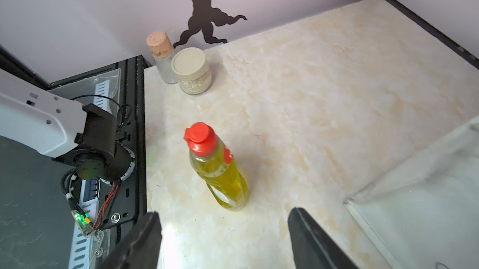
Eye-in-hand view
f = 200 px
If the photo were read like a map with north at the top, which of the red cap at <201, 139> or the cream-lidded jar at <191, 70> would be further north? The cream-lidded jar
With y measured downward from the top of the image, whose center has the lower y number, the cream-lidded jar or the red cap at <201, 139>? The cream-lidded jar
